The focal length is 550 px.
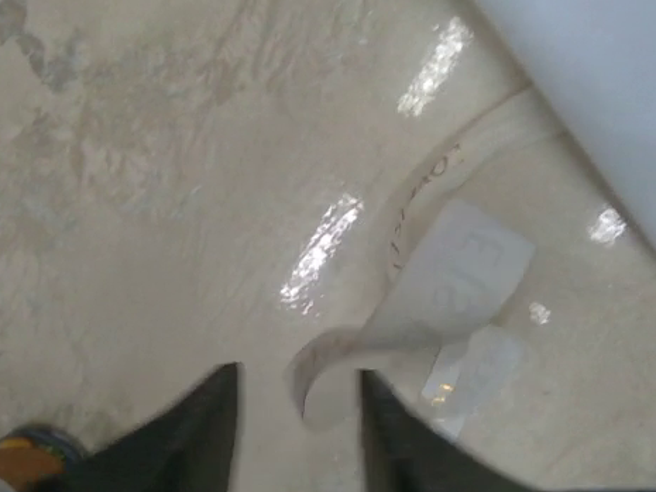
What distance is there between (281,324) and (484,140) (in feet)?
0.44

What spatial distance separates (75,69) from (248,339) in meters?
0.17

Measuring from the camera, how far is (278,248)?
280 millimetres

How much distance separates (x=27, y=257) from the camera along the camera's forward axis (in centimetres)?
31.4

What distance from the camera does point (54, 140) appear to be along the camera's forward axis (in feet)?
0.98

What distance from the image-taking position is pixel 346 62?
0.849ft

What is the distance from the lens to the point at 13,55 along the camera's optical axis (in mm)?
296

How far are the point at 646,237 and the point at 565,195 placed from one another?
3.9cm

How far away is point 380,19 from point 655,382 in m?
0.21

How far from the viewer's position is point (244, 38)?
26.8 cm

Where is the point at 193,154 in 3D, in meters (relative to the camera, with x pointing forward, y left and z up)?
(0.282, 0.068, 0.046)

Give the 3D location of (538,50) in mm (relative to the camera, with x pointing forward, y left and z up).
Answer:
(208, -78, 72)

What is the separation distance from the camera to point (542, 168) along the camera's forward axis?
24.7 centimetres

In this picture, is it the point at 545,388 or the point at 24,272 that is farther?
the point at 24,272

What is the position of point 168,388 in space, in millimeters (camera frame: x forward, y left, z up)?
(308, 91, -81)

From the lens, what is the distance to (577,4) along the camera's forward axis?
190 millimetres

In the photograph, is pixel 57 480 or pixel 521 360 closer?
pixel 57 480

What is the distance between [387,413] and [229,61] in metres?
0.21

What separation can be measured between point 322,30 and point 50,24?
0.14m

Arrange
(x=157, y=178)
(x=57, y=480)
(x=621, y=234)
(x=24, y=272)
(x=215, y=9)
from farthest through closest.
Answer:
(x=24, y=272)
(x=157, y=178)
(x=215, y=9)
(x=621, y=234)
(x=57, y=480)

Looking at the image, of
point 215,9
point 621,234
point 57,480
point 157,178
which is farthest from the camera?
point 157,178

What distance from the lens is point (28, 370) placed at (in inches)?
12.90

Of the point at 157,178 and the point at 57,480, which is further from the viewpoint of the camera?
the point at 157,178
